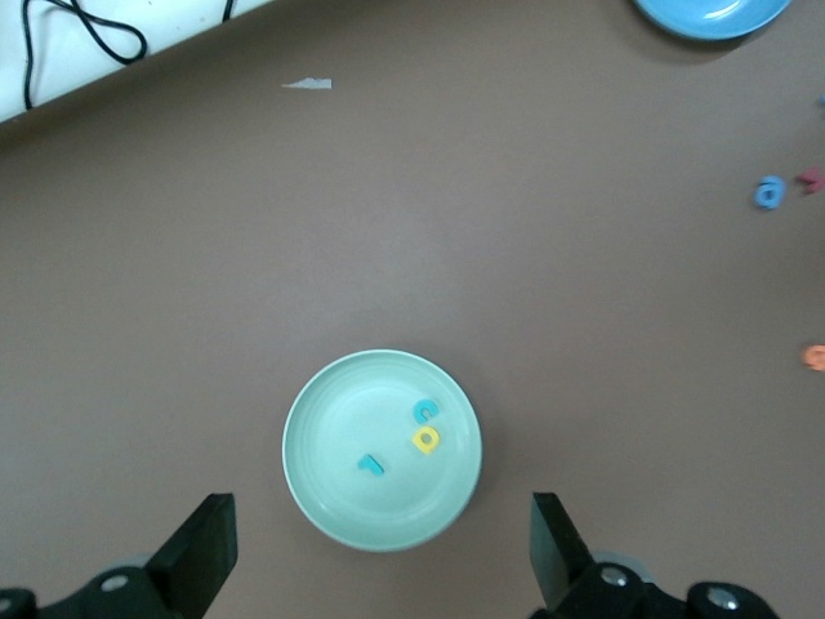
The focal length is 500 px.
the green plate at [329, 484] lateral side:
left
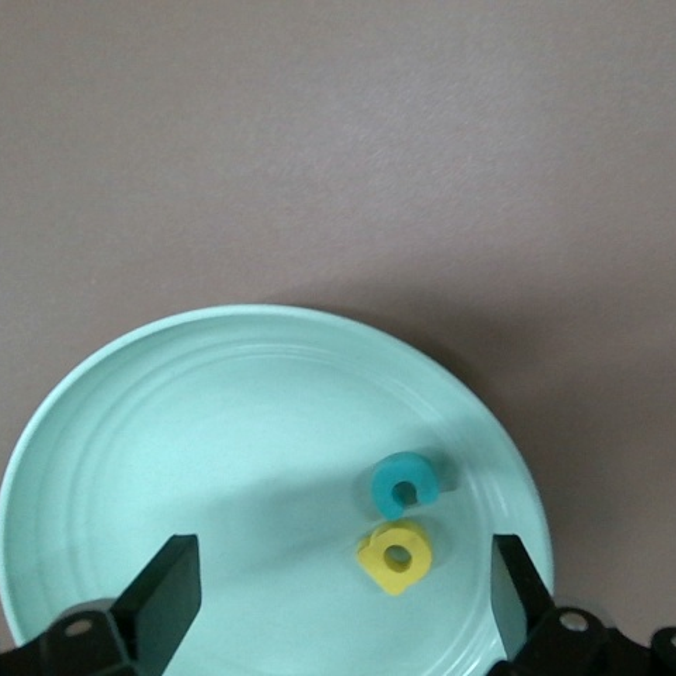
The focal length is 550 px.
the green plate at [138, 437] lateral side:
left
